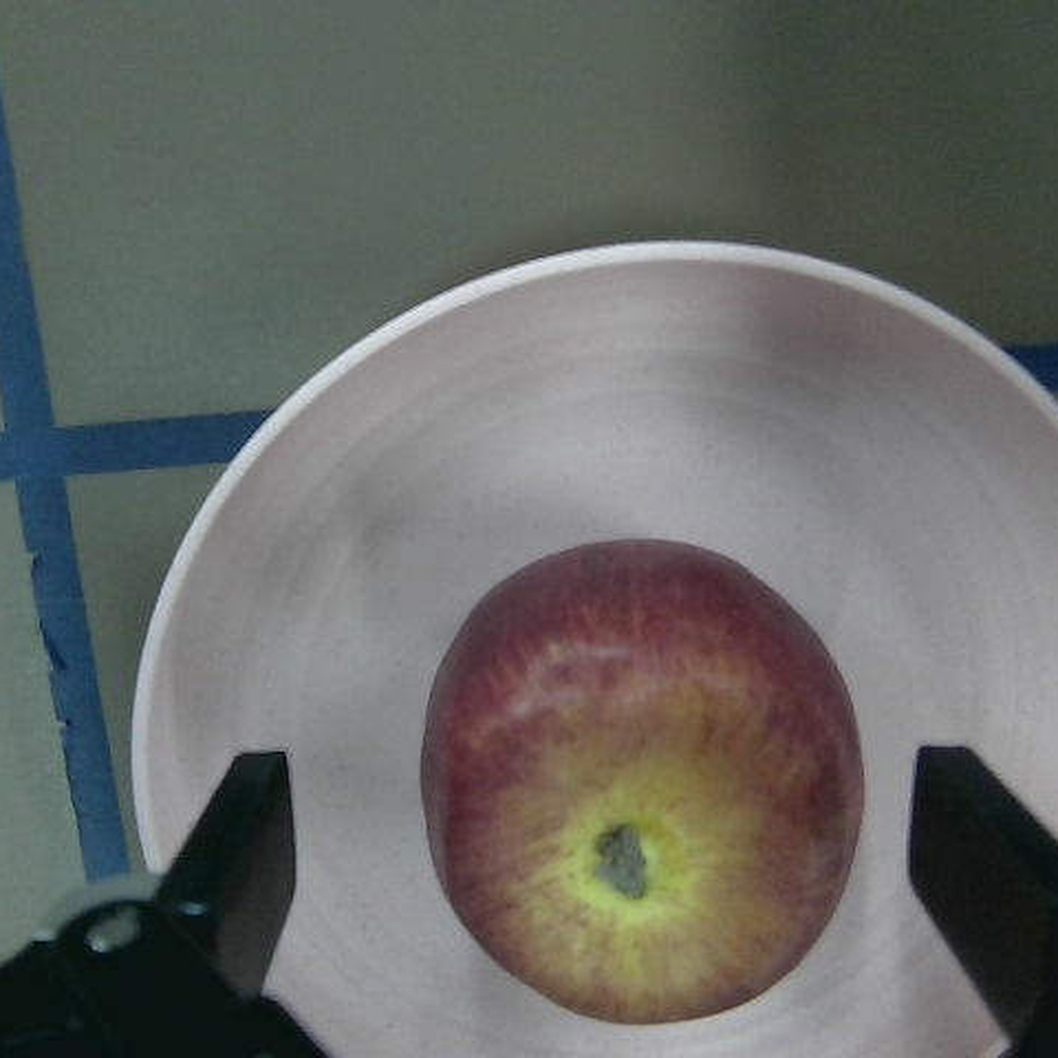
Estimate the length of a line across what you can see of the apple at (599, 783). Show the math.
Actual size ~ 6.8 cm
Edge pixels: (422, 783), (862, 783)
Size in pixels = 862 - 422 = 440 px
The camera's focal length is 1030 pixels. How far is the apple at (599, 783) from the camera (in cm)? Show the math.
Depth = focal length * actual size / size in pixels = 1030 * 6.8 / 440 = 15.9 cm
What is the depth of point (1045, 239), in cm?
20.4
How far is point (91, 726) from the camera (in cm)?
21.8
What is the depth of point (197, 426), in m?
0.20
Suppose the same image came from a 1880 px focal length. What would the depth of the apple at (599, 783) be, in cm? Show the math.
Depth = focal length * actual size / size in pixels = 1880 * 6.8 / 440 = 29.1 cm
